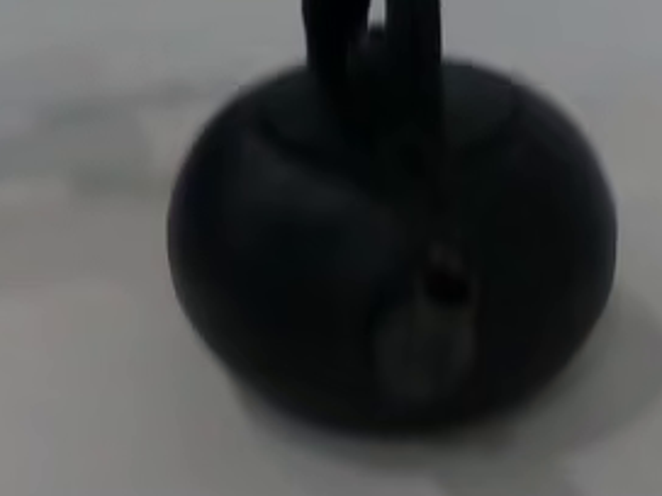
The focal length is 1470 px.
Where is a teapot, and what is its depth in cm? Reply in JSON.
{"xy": [393, 246], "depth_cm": 37.5}
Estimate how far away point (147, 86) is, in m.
0.621
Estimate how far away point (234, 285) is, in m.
0.396
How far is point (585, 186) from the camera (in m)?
0.415
